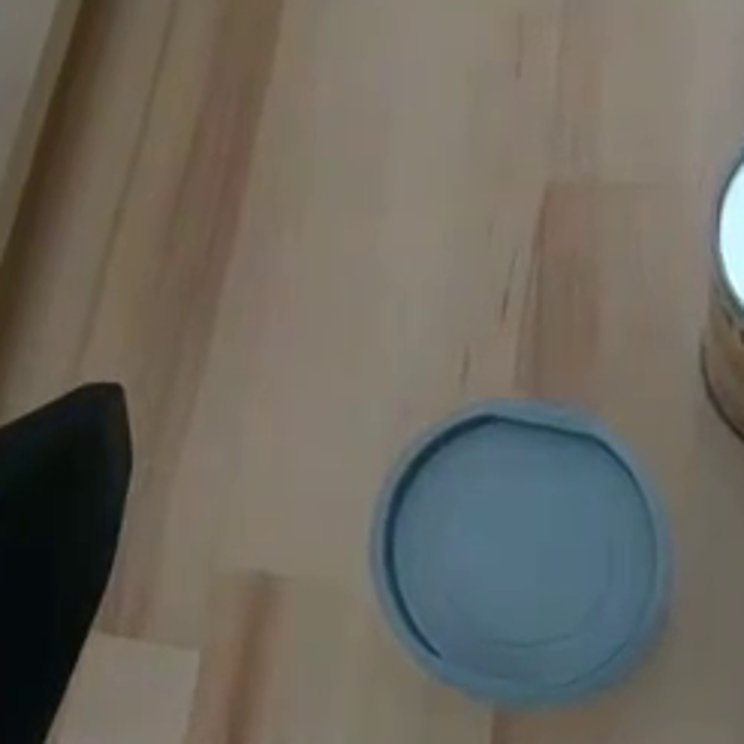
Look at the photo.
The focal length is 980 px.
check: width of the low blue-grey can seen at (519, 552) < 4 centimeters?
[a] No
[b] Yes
a
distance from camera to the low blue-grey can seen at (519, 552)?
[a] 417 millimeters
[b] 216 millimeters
b
